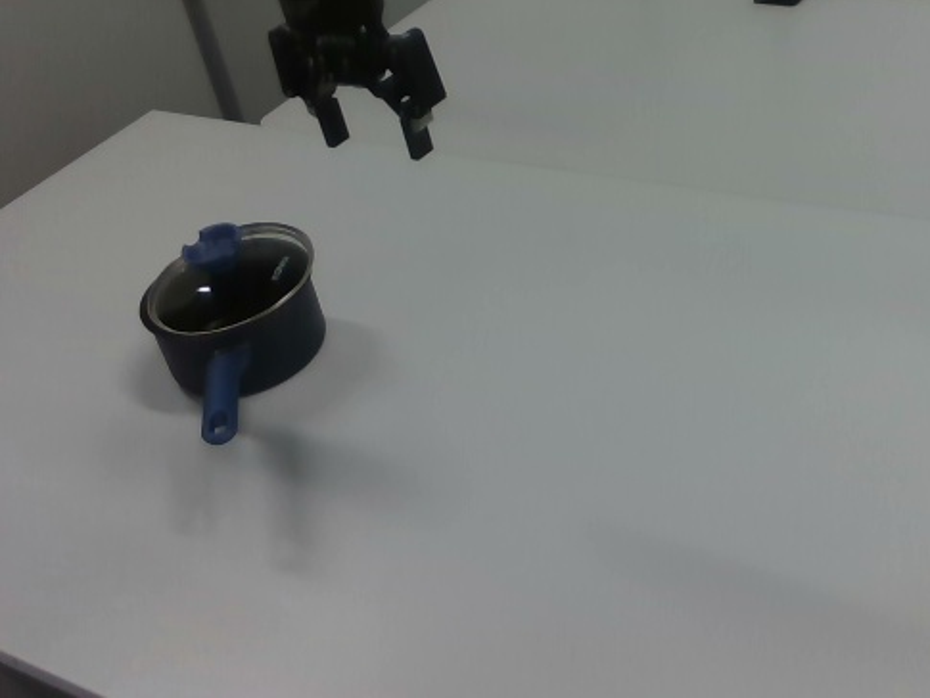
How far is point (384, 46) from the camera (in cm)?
87.2
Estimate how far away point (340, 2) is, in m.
0.85
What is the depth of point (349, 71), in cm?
88.5
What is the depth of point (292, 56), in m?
0.93
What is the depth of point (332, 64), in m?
0.90
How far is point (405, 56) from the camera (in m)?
0.86
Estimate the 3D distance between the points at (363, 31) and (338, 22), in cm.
2.2
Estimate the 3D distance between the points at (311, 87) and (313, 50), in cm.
3.1
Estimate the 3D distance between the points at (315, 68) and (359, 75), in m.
0.05
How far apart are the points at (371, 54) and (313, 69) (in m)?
0.06
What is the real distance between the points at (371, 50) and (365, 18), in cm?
2.5
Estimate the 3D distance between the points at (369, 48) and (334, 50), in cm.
3.7
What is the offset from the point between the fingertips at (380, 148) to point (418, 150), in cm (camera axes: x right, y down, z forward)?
3.7, 0.4, -3.4
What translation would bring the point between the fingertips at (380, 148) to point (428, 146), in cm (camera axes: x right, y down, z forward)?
4.5, 0.1, -3.5
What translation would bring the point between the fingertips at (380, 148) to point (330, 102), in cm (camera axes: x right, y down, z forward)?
-4.2, -3.8, 0.7
